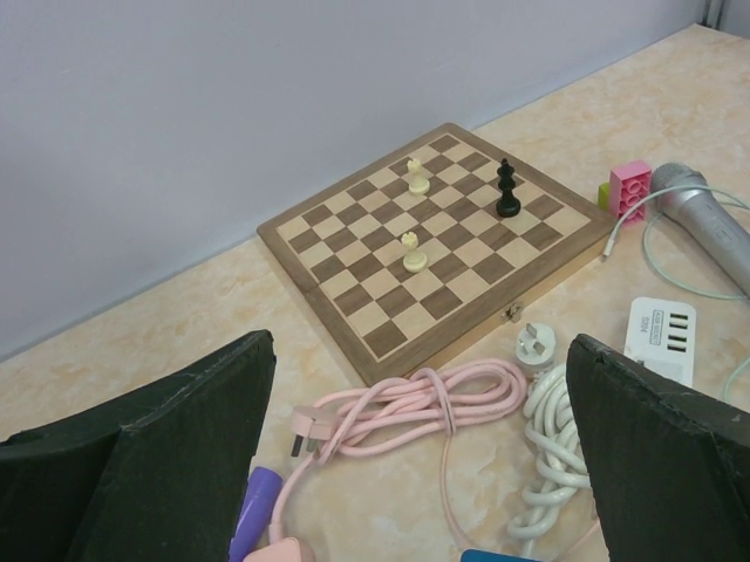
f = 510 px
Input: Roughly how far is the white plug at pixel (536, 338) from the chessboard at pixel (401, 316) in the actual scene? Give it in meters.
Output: Straight line: 0.128 meters.
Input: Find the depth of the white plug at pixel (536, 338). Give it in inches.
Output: That's 15.6 inches.
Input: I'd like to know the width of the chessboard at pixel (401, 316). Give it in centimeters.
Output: Around 28.8 centimeters across.
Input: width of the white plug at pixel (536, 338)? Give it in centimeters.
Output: About 3.0 centimeters, judging by the image.
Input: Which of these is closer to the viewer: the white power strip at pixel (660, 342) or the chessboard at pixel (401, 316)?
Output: The white power strip is the nearer one.
